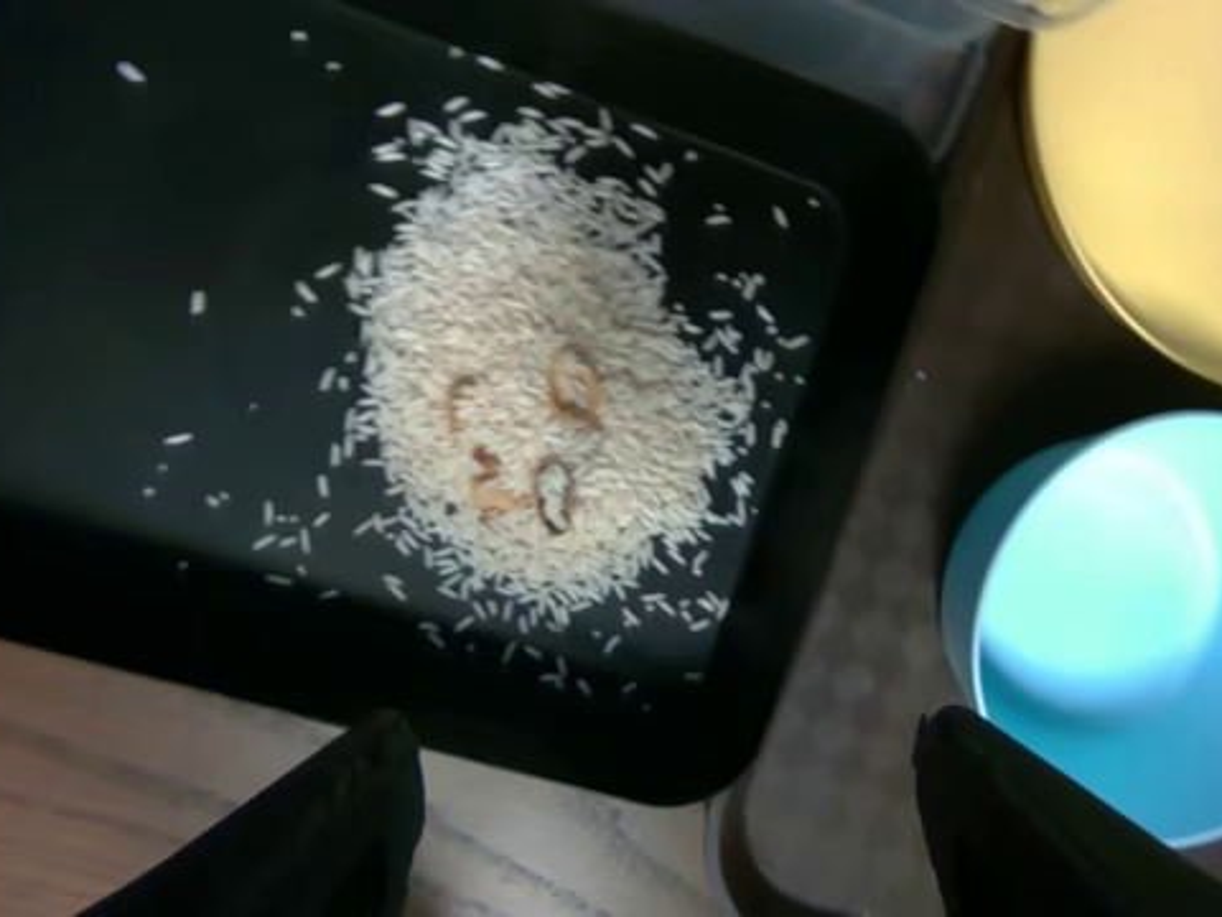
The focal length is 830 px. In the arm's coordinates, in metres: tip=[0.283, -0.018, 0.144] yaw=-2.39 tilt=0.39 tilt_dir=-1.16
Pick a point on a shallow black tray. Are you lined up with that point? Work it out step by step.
Shallow black tray: pixel (8, 396)
Spot straight below the gripper: (589, 531)
Offset right in the image ≈ -0.158 m
Offset up in the image ≈ 0.039 m
Image right, in the arm's axes = (cos(yaw), sin(yaw)) = (cos(-2.39), sin(-2.39)) = (-0.731, -0.683)
Image up, in the arm's axes = (-sin(yaw), cos(yaw)) = (0.683, -0.731)
Move = offset right · image right + offset up · image up = -0.158 · (-0.731, -0.683) + 0.039 · (0.683, -0.731) = (0.142, 0.079) m
New position = tip + move = (0.283, -0.018) + (0.142, 0.079) = (0.425, 0.061) m
Distance to move = √(0.142² + 0.079²) = 0.162 m
Lined up (within 0.02 m)? 0.162 ≥ 0.02, so no
